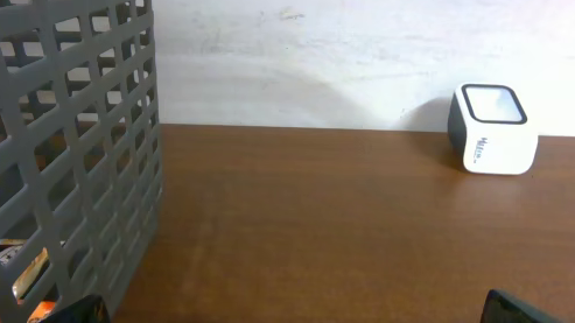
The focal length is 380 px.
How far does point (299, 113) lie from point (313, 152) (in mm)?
104

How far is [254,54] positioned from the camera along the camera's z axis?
23.24 inches

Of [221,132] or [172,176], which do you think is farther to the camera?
[221,132]

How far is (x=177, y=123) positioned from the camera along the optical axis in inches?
25.49

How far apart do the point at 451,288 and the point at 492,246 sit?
0.083 metres

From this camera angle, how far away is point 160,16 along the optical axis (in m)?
0.576

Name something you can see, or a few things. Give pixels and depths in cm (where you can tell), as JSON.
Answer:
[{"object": "basket wall", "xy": [53, 144]}, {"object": "scanner", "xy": [493, 131], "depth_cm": 47.4}]

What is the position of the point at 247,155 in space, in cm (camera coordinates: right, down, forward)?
(-5.6, -0.8, 54.2)

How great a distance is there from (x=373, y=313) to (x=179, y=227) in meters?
0.214

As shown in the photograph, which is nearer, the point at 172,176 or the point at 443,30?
the point at 172,176

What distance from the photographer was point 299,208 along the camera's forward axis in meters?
0.428

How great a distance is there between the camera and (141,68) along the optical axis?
12.18 inches

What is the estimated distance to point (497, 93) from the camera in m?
0.524

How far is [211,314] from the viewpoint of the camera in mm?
298

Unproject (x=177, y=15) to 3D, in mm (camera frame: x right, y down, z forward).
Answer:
(-162, -215, 573)

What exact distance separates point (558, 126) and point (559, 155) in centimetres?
8.6

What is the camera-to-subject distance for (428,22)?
1.799ft

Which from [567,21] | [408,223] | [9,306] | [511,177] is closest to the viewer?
[9,306]
